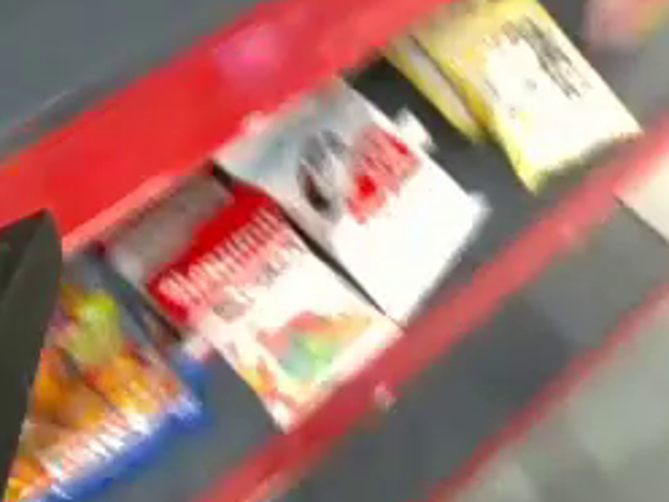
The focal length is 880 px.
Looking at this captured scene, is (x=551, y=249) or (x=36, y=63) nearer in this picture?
(x=36, y=63)

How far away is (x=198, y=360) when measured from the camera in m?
0.689

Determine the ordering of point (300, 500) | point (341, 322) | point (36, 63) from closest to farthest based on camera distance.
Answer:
point (36, 63), point (341, 322), point (300, 500)

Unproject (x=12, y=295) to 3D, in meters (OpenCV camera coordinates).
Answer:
(-0.041, 0.006, 0.110)

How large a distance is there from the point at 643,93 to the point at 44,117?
2.217ft

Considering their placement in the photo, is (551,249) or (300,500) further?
(300,500)

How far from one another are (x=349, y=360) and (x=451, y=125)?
0.259 metres

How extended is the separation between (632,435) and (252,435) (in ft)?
2.315

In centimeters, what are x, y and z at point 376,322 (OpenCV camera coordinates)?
(3.6, 5.9, 70.3)

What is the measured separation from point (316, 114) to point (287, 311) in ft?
0.591

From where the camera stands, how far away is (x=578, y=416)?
3.896 ft

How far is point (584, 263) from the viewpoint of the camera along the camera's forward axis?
1216 millimetres

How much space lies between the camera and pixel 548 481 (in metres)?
1.146

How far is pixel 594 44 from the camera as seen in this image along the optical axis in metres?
0.870

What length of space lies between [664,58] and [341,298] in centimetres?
42.6

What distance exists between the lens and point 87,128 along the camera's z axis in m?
0.302

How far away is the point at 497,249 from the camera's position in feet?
2.458

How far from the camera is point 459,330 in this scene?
0.763 m

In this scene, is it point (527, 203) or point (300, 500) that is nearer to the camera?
point (527, 203)

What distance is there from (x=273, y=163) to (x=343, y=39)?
15.11 inches

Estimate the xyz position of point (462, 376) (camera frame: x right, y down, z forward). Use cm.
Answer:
(17.0, 16.5, 112.1)

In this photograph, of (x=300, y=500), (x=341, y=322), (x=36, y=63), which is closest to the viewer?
(x=36, y=63)

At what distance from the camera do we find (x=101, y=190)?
315 millimetres
